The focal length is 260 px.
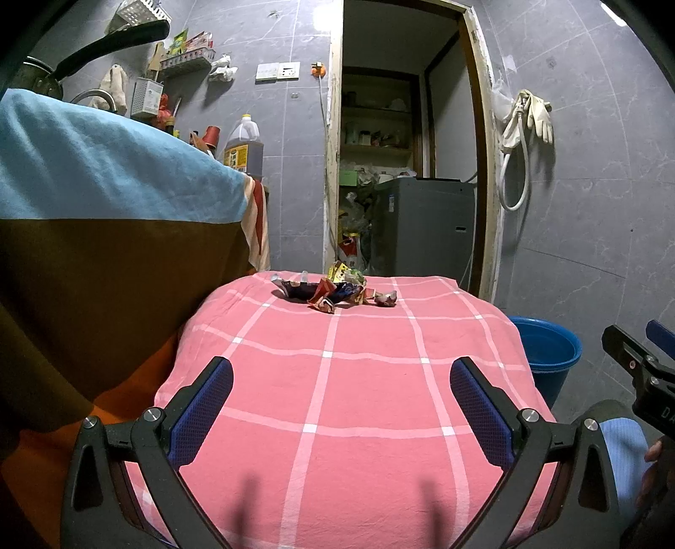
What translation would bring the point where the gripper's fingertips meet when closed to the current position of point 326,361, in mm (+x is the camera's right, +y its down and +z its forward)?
(-13, 44, 129)

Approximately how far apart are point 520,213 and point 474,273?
37.1 cm

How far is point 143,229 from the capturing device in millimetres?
211

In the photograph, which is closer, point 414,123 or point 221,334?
point 221,334

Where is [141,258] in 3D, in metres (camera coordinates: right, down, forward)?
(-0.213, -0.028, 0.220)

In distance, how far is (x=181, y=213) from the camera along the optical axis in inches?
11.28

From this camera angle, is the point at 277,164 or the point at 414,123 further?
the point at 414,123

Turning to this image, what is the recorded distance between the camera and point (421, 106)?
1.831 m

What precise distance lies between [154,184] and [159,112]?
0.883m

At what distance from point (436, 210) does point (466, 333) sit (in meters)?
1.156

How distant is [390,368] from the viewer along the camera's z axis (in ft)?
0.819

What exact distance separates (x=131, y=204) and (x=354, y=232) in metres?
1.781

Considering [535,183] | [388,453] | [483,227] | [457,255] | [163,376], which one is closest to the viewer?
[388,453]

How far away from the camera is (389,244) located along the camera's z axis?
56.46 inches

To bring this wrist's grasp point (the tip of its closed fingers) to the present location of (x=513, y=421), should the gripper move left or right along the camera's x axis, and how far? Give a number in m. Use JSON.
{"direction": "right", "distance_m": 0.056}

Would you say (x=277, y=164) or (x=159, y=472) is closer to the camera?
(x=159, y=472)

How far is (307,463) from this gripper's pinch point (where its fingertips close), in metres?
0.087

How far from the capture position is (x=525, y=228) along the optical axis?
2.951 ft

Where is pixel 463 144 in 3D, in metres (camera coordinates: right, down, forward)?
(0.822, -0.923, 1.389)

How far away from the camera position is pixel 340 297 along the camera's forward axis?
0.409 metres

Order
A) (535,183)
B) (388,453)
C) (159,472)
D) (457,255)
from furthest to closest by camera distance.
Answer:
1. (457,255)
2. (535,183)
3. (388,453)
4. (159,472)

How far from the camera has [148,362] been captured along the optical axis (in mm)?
249

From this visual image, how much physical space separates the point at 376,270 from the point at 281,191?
964 millimetres

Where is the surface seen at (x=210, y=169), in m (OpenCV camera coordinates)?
(-0.209, -0.186, 0.354)

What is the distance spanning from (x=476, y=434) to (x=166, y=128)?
3.305ft

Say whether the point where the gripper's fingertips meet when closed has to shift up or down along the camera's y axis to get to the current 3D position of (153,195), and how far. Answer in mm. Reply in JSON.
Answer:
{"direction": "up", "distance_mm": 134}

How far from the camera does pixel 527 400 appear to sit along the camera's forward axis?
202 mm
